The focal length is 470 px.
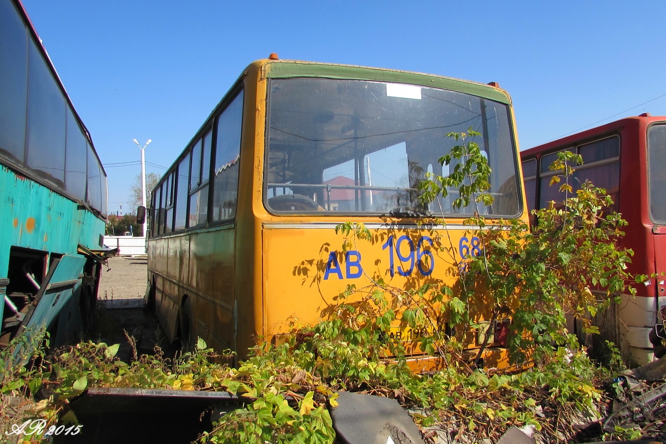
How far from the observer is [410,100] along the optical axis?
3.82 metres

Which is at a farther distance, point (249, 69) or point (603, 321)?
point (603, 321)

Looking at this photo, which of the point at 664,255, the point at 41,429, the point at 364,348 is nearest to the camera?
the point at 41,429

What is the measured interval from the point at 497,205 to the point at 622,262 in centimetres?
102

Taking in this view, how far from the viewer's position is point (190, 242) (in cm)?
561

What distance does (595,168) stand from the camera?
20.0 ft

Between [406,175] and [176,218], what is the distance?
14.7ft

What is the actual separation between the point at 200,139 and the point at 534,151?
522 cm

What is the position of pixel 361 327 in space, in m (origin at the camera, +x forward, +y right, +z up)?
(3.25, 0.19, -0.72)

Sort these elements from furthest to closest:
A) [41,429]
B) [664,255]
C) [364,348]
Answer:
[664,255], [364,348], [41,429]

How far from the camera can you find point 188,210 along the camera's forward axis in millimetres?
6004

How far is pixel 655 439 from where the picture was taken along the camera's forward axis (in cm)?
322

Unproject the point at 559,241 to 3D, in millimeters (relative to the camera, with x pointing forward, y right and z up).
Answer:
(3312, 1587, -134)

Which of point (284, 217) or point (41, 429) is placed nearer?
point (41, 429)

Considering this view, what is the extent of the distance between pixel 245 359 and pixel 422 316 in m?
1.25

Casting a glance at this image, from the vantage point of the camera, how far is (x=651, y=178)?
5.34 m

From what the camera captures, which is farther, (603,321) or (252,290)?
(603,321)

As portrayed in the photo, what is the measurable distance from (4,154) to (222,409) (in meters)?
2.39

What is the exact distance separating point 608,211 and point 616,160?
63 cm

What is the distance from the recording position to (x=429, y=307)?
346 centimetres

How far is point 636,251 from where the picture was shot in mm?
5148

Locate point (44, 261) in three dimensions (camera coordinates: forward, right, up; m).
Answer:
(4.36, -2.66, -0.37)

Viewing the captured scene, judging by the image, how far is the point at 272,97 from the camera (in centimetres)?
344
